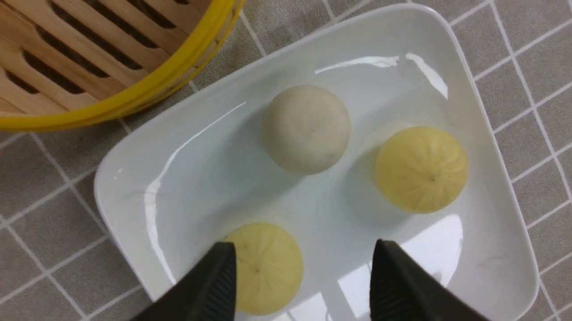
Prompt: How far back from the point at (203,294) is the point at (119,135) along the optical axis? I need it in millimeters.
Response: about 161 mm

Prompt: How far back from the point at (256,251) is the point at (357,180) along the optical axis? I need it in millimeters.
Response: about 36 mm

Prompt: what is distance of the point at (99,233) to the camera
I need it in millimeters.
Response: about 256 mm

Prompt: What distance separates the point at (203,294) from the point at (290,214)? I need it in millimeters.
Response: about 184 mm

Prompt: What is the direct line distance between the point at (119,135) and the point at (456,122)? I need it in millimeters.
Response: about 216 mm

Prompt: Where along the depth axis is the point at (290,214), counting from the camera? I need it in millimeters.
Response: about 268 mm

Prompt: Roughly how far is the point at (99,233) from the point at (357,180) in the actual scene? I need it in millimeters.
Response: about 170 mm

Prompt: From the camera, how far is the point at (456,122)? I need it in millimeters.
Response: about 270 mm

